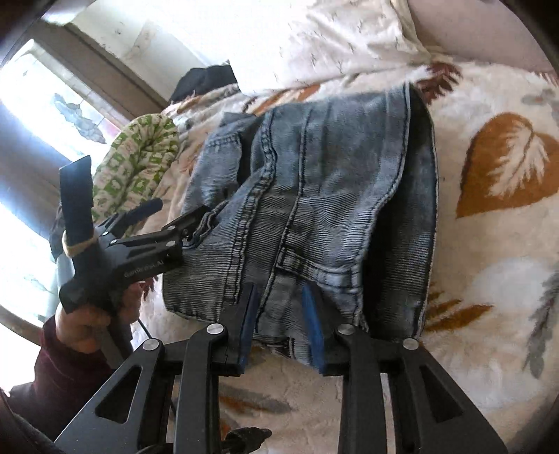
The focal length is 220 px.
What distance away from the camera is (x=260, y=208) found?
13.7 cm

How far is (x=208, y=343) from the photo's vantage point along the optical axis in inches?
2.58

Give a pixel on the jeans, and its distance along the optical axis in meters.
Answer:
(332,168), 0.125 meters

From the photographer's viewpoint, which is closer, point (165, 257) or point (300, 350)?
point (300, 350)

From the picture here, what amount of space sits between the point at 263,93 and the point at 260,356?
0.434m

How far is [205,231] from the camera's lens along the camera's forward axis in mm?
154

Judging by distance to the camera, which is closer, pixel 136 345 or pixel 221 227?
pixel 221 227

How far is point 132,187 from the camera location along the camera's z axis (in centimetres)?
41.0

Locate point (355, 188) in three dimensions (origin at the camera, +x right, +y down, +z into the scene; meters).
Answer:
(0.044, -0.025, 0.115)

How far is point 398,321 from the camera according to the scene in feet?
0.269

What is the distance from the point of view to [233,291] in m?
0.121

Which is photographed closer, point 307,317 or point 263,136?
point 307,317

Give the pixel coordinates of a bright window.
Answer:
(42, 115)

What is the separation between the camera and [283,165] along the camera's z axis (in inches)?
5.70

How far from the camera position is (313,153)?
0.129m

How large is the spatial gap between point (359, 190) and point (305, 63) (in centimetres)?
29.6

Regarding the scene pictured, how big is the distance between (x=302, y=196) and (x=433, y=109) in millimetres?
178

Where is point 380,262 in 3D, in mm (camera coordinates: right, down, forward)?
(49, 15, 94)

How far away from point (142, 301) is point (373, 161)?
0.322 meters
